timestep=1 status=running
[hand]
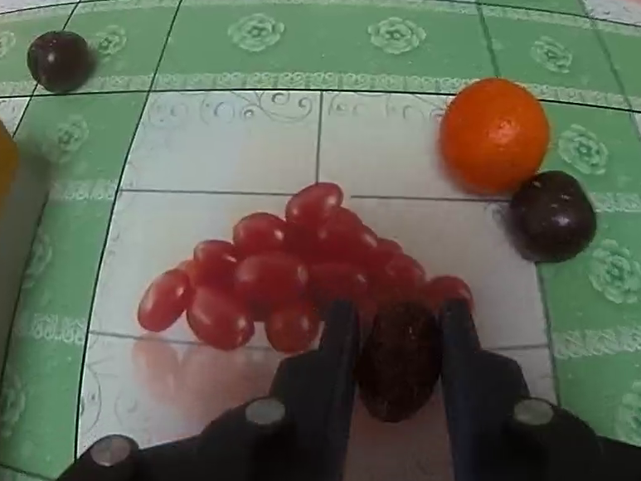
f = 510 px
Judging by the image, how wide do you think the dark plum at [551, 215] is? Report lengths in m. about 0.027 m
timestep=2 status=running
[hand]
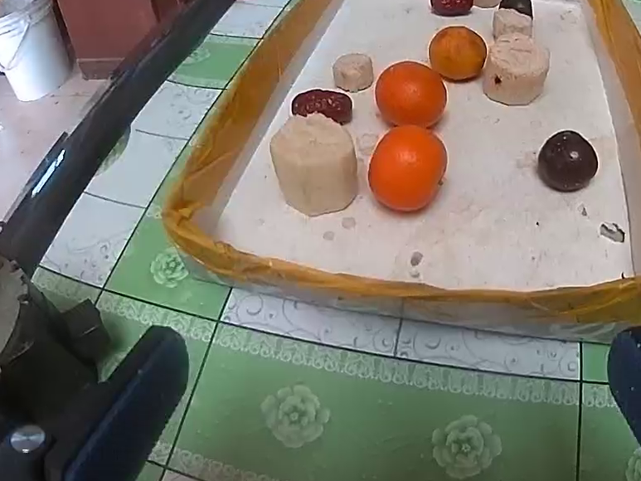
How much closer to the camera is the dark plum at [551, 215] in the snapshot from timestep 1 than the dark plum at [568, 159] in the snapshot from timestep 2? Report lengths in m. 0.073 m
